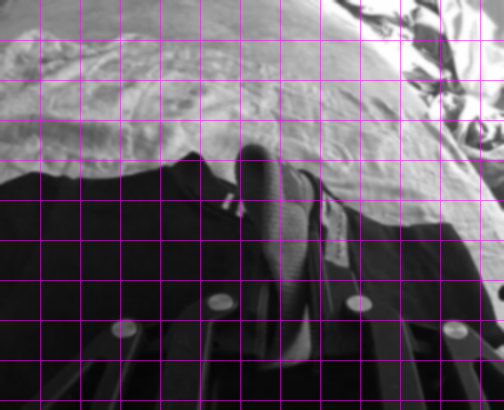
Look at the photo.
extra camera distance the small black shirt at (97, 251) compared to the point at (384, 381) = 6 inches
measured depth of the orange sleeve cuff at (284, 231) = 4 inches
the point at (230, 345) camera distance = 3 inches
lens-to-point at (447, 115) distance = 49 inches
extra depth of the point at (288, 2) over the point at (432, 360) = 37 inches
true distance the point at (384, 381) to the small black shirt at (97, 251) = 8 inches
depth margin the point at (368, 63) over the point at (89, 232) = 22 inches
